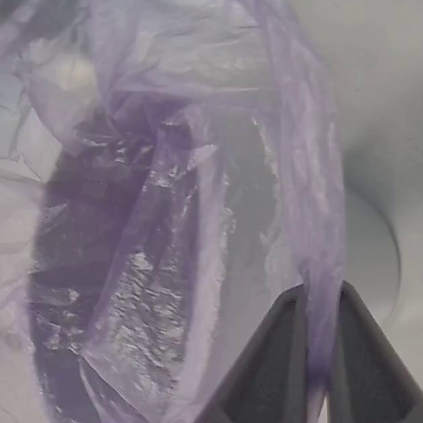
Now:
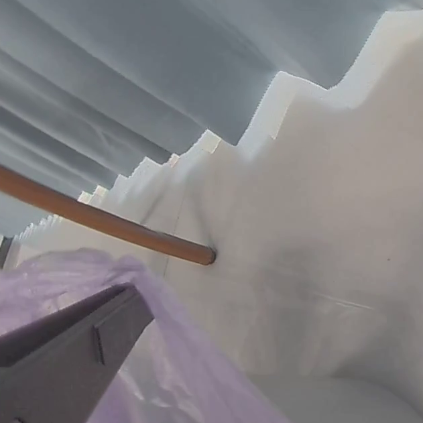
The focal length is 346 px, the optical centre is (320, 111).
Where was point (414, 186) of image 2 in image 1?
[385, 27]
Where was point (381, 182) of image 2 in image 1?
[357, 25]
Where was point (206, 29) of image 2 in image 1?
out of view
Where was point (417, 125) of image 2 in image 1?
out of view
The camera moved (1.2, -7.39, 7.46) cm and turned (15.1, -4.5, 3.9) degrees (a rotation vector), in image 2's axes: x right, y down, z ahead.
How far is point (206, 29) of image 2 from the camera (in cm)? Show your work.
Same point in image 1: out of view, so can't triangulate
Depth ≈ 47.4 cm
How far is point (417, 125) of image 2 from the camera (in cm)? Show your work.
Same point in image 1: out of view, so can't triangulate
Depth ≈ 37.3 cm
